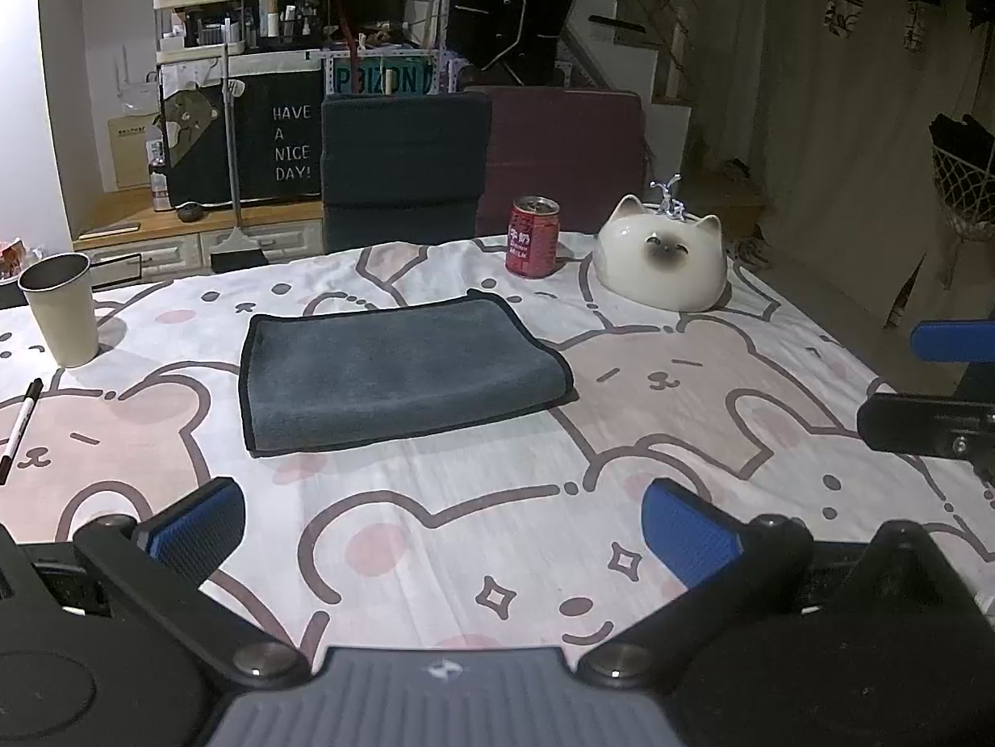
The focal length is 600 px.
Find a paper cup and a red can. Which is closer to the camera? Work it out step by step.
Paper cup: pixel (62, 312), depth ≈ 51.6 cm
Red can: pixel (532, 237), depth ≈ 72.7 cm
Comparison: 51.6 < 72.7
Closer: paper cup
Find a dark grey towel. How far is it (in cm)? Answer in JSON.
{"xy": [397, 372], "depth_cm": 56.3}
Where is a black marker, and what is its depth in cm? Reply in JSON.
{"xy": [18, 430], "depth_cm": 46.0}
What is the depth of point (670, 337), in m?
0.657
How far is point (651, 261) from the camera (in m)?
0.687
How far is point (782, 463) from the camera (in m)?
0.488
